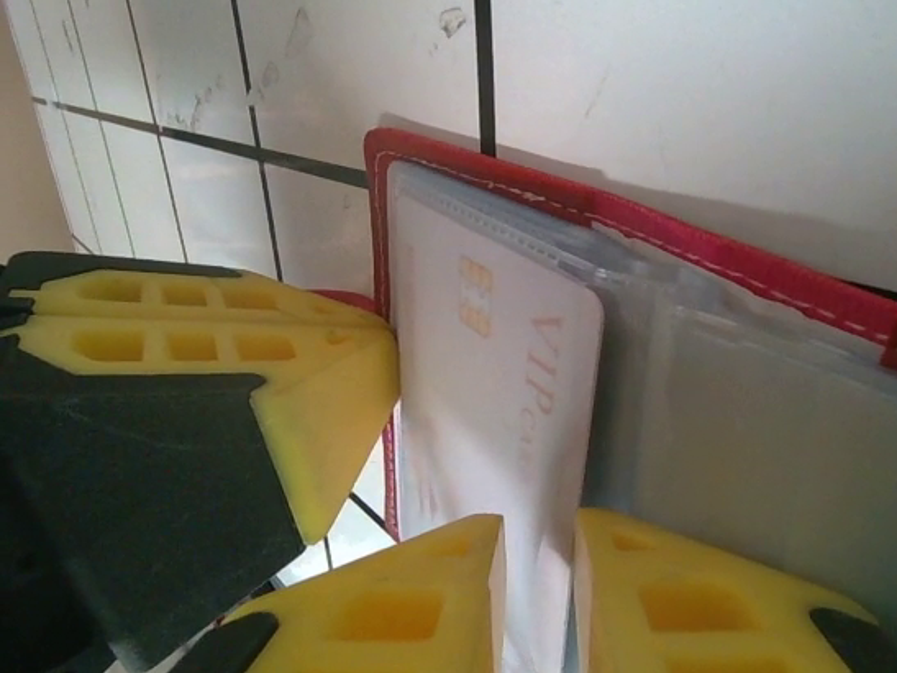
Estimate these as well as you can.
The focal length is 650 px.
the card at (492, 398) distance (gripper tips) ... 2.4 cm.
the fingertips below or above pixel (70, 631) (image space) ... Above.
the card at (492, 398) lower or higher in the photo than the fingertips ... Higher.
